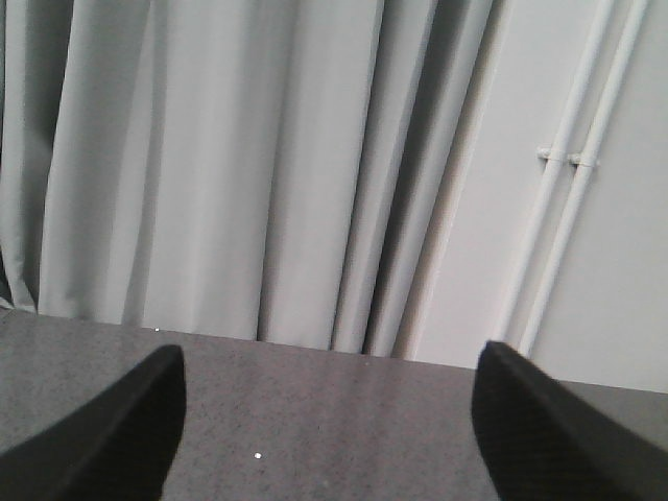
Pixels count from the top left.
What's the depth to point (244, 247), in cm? 70.9cm
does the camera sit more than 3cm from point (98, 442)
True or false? true
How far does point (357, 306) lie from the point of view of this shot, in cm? 75.0cm
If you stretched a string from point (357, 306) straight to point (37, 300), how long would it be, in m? 0.439m
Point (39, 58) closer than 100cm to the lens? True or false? true
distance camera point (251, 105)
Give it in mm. 657mm
